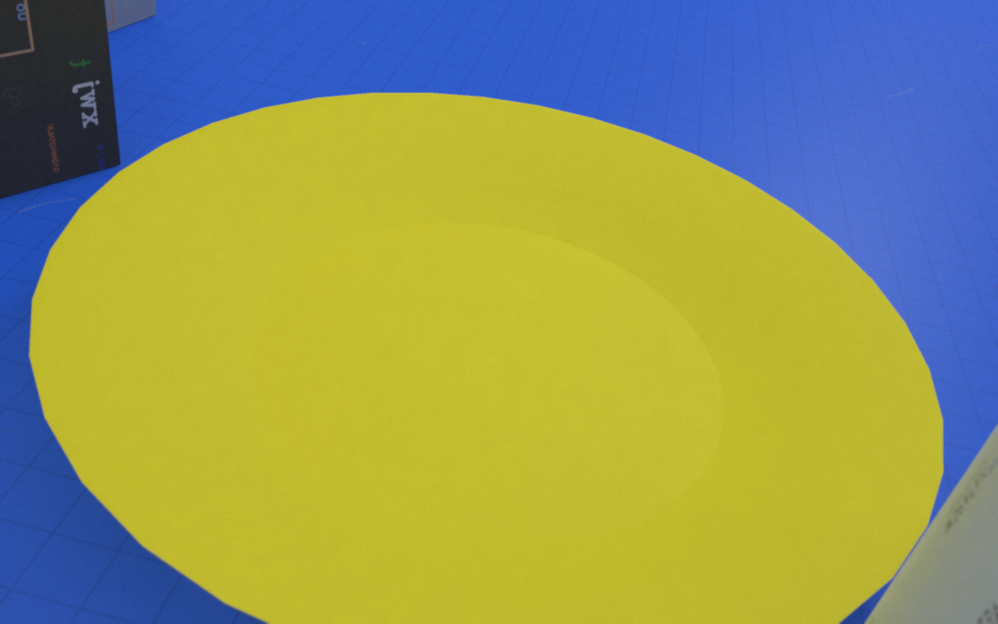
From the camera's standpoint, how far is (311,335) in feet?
0.790

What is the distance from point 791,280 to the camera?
0.272 meters

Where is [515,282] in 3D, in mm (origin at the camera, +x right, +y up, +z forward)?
(5, 8, 273)

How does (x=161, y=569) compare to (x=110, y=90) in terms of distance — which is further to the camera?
(x=110, y=90)

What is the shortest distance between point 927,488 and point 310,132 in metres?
0.196

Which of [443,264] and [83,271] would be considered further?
[443,264]

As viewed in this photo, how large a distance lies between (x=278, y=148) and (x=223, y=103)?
0.229ft

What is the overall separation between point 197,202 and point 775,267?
0.538 feet

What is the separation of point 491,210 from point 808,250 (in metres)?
0.096

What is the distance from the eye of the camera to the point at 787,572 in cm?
18.5

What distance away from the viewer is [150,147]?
0.307 meters

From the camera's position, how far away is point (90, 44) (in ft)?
0.877

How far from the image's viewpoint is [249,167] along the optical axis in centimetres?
27.3

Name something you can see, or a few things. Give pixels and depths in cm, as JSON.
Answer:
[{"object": "plate", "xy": [482, 374], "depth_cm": 23.9}]

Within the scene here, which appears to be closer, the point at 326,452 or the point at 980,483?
the point at 980,483

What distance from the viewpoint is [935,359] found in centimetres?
28.2

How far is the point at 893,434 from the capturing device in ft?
0.719

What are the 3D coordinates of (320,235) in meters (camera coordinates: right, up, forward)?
(-0.051, 0.022, 0.273)
